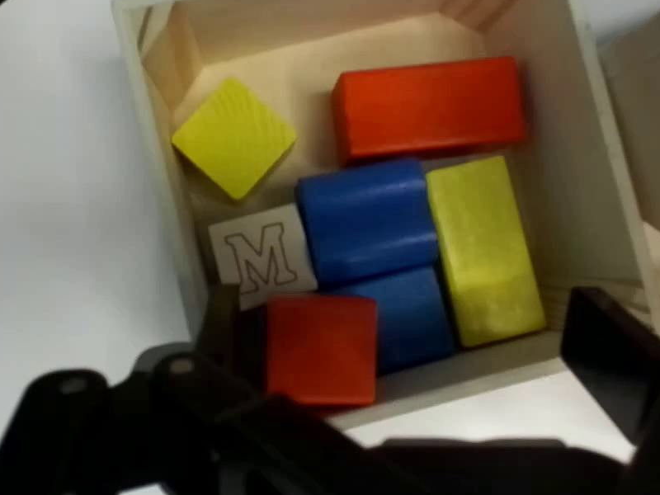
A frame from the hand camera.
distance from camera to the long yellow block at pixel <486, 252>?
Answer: The depth is 8.1 inches.
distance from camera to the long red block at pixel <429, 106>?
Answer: The depth is 8.0 inches.
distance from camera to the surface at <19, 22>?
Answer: The depth is 8.6 inches.
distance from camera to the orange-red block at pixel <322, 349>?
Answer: The depth is 6.6 inches.
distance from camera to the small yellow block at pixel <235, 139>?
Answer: The depth is 7.7 inches.
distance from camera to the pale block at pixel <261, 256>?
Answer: The depth is 7.7 inches.
